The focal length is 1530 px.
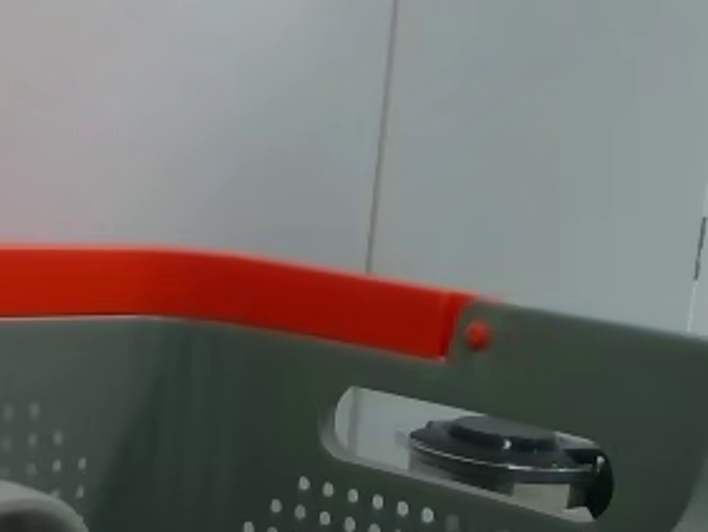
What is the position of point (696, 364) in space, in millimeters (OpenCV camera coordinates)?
(98, 28, 436)

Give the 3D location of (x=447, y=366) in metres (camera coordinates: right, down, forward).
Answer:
(0.030, 0.033, 0.498)

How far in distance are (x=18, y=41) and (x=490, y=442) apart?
0.249 metres

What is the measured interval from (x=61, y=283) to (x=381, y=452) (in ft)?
0.803

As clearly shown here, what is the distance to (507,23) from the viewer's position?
776 millimetres

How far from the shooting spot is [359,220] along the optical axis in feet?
2.295

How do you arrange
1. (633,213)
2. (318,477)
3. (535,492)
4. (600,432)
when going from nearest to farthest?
(600,432)
(318,477)
(535,492)
(633,213)

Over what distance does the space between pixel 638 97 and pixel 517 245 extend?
5.77 inches

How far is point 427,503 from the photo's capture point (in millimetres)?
504

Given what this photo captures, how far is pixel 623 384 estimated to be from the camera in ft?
1.489

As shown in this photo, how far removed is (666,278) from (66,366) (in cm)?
54.0

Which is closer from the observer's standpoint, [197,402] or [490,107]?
[197,402]

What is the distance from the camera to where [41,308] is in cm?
51.1

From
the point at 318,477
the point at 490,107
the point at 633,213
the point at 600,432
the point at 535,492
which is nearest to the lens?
the point at 600,432

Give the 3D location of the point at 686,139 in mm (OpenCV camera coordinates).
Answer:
(209, -79, 965)

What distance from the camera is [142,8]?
57.7 centimetres

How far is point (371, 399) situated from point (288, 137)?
0.466ft

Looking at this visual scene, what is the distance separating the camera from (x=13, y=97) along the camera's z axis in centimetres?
53.5

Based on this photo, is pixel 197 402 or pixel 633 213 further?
pixel 633 213

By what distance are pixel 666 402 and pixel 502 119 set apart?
36.3 centimetres

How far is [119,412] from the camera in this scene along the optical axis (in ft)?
1.750

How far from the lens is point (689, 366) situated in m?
0.438
